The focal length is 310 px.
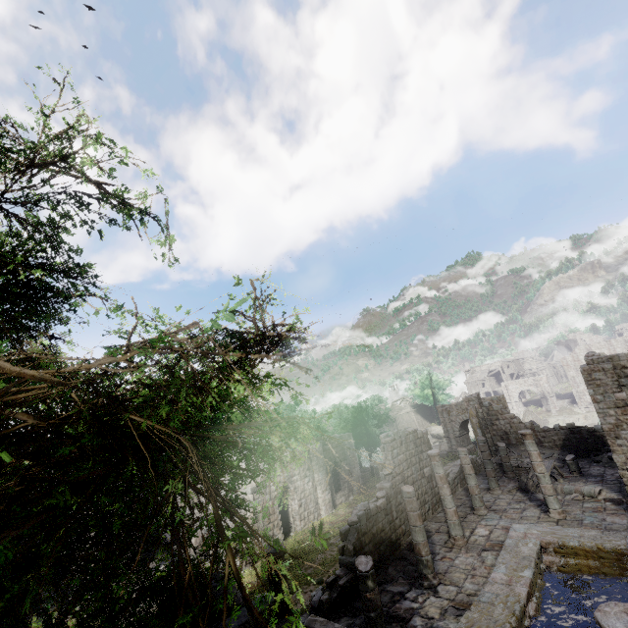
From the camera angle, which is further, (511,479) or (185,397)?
(511,479)

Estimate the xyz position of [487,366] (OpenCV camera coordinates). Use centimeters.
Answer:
(4140, 1255, 7506)

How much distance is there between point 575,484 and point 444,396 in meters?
61.1

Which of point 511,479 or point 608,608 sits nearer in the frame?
point 608,608

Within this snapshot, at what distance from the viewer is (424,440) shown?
20.2 meters

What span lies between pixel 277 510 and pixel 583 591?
19162 millimetres

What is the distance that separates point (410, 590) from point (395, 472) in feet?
18.0

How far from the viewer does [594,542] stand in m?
11.8

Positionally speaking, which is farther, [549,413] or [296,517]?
[549,413]

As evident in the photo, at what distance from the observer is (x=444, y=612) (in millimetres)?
10430

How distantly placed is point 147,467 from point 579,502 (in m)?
22.0

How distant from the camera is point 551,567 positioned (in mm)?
11984

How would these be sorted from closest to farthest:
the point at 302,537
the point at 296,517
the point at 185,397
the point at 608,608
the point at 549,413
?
1. the point at 185,397
2. the point at 608,608
3. the point at 302,537
4. the point at 296,517
5. the point at 549,413

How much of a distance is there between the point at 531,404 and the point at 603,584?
6303cm

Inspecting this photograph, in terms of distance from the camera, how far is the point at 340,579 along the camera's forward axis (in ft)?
41.3

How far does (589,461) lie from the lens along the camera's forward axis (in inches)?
869

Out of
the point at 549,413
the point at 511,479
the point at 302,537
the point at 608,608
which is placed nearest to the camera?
the point at 608,608

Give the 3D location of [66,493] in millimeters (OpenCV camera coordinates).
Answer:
(-1135, 820, 1438)

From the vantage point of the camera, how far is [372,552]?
1376 centimetres

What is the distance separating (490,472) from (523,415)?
32.9 m

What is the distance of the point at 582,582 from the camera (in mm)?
10875

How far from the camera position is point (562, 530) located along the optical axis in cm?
1305

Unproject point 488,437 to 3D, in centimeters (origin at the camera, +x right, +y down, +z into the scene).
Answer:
(1541, 1090, 2778)
